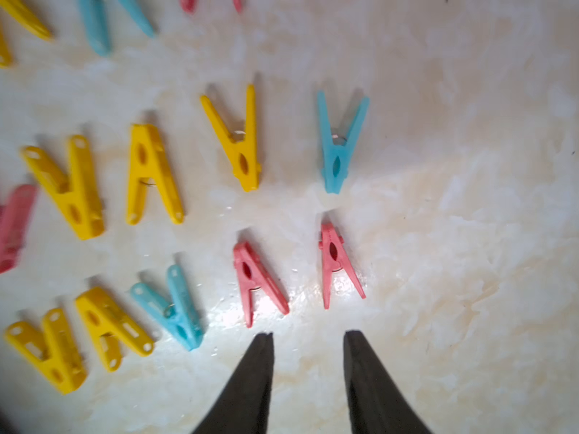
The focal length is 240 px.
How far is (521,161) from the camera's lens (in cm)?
15.7

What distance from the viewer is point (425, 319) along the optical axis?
18.2 cm

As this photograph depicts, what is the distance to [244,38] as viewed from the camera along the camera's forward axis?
14.0cm

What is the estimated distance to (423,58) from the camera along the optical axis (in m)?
0.142

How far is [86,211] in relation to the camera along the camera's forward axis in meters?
0.151

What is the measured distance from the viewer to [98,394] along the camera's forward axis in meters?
0.192

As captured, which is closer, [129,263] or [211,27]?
[211,27]

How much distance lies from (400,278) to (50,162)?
0.769 ft

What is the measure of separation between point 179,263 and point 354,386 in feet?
0.437

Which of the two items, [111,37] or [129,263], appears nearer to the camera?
[111,37]

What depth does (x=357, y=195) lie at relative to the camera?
0.527ft

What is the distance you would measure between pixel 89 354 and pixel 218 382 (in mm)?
93

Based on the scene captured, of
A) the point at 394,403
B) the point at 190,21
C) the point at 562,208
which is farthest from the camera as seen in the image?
the point at 562,208

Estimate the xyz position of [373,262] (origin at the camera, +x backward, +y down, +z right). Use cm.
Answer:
(-17.1, 3.0, 6.1)

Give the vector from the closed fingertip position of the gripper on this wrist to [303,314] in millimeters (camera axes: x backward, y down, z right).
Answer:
(-84, 17, 4)

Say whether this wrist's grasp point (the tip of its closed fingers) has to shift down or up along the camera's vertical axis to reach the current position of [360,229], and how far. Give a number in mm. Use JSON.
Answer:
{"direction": "up", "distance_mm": 42}

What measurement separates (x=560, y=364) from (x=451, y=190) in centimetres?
18.3

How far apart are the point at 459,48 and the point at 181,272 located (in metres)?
0.223

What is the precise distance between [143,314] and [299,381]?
0.125 m

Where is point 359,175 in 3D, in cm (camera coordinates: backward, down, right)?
(-15.8, -2.5, 4.7)

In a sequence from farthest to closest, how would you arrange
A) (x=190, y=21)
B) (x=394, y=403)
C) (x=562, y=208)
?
(x=562, y=208) > (x=190, y=21) > (x=394, y=403)

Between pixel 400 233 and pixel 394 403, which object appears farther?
pixel 400 233

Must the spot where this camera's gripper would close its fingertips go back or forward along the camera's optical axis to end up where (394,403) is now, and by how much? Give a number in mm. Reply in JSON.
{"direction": "back", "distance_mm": 35}

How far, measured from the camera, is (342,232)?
166 mm

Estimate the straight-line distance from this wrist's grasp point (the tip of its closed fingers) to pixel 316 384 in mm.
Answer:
124

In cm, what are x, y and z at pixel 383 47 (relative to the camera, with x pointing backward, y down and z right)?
(-14.1, -9.4, 5.6)

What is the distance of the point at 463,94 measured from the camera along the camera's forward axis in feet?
0.483
